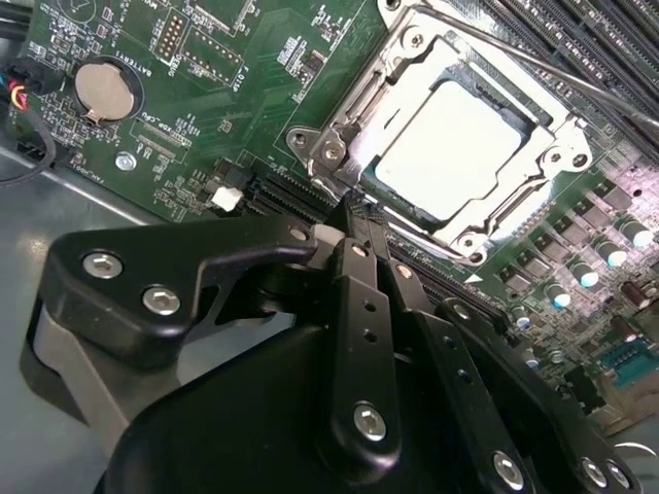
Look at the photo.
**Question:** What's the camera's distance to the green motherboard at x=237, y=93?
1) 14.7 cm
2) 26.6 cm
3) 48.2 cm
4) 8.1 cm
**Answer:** 1

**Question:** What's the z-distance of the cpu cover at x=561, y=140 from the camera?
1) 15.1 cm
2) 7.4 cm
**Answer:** 1

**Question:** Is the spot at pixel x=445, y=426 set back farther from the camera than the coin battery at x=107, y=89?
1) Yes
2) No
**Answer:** 2

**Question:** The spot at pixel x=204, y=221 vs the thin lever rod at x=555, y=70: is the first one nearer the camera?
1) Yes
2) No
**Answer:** 1

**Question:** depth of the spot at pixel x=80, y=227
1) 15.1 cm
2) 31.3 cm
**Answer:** 1

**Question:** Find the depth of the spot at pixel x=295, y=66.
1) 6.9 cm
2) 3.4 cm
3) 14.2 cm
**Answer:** 3

